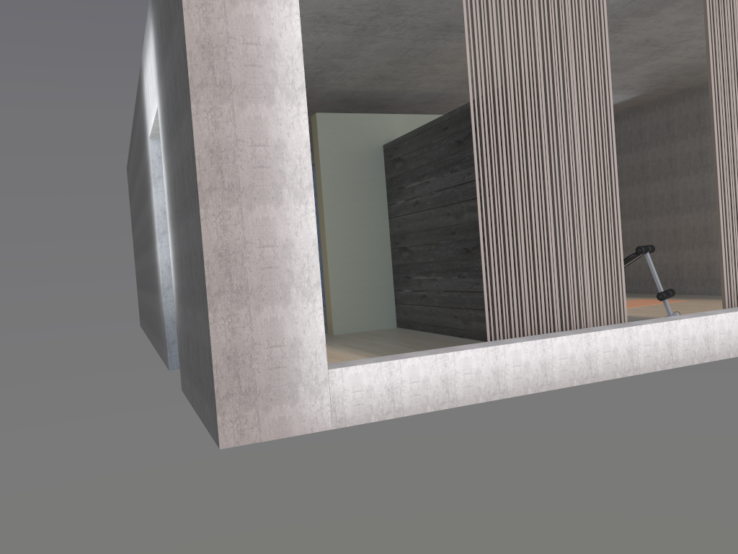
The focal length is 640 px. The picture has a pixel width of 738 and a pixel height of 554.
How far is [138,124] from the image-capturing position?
23.6 ft

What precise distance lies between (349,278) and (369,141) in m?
1.61

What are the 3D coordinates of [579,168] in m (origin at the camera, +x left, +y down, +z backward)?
(-1.38, -0.71, -4.18)

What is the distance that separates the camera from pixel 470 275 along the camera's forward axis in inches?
232

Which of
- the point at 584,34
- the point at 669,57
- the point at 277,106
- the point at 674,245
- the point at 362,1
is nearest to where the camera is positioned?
the point at 277,106

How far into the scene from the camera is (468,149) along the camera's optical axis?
5772 millimetres

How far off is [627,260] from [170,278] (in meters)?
4.35

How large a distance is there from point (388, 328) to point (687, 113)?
5.07 metres

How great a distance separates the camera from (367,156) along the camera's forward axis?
7.43m

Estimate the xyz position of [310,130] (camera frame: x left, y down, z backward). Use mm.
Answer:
(858, -2132, -9338)

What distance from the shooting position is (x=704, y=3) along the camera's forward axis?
4.64 m

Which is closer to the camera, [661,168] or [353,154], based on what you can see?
[353,154]

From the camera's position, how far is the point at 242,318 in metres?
3.13

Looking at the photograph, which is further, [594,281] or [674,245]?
[674,245]

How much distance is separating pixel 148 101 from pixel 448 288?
3245 millimetres

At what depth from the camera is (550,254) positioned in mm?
4077

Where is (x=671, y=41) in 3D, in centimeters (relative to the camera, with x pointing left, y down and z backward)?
(-303, -236, -641)

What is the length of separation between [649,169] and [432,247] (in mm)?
4554

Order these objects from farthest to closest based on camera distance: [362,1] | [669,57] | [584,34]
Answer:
[669,57] > [362,1] > [584,34]

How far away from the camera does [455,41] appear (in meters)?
5.91

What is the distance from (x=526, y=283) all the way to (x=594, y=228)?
2.15 feet

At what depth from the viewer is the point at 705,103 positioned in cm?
834
